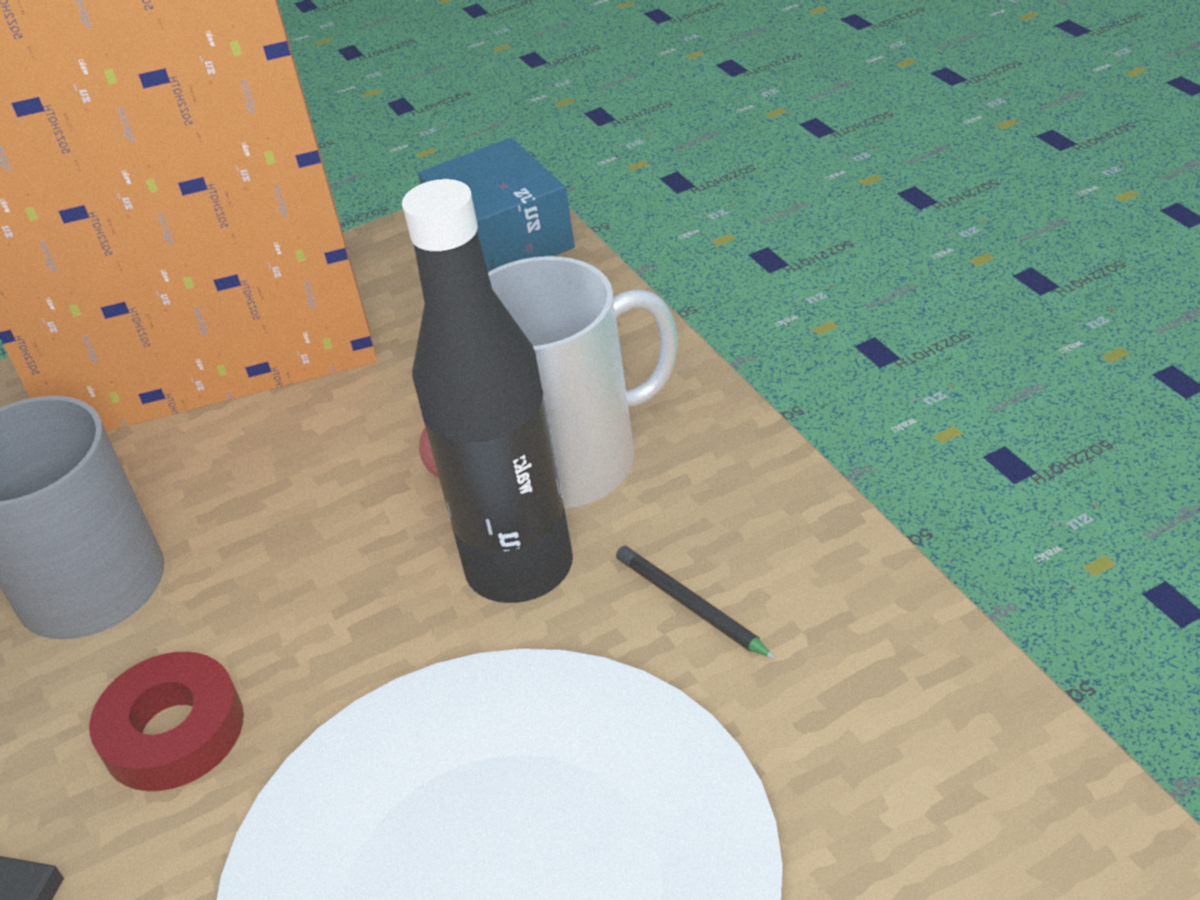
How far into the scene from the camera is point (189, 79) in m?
0.77

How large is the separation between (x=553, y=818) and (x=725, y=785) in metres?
0.08

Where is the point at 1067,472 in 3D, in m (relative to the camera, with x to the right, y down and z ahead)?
(0.582, 0.028, 1.774)

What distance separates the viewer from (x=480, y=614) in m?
0.75

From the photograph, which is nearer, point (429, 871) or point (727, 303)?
point (429, 871)

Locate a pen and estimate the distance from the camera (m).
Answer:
[692, 601], 0.726 m

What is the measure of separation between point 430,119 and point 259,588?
1979mm

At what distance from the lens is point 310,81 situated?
2.80m

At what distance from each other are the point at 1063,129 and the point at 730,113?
1.852 feet

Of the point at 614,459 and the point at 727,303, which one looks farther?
the point at 727,303

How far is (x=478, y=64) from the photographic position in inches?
109.14

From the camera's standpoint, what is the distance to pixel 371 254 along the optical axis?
3.323 feet

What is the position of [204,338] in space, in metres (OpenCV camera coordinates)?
(-0.242, -0.068, 0.873)

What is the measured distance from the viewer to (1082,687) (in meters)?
1.53

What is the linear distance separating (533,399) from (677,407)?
0.623 feet

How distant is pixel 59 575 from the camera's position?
2.420 feet

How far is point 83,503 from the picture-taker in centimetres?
72.4

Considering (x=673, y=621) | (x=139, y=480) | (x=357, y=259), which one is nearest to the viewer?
(x=673, y=621)
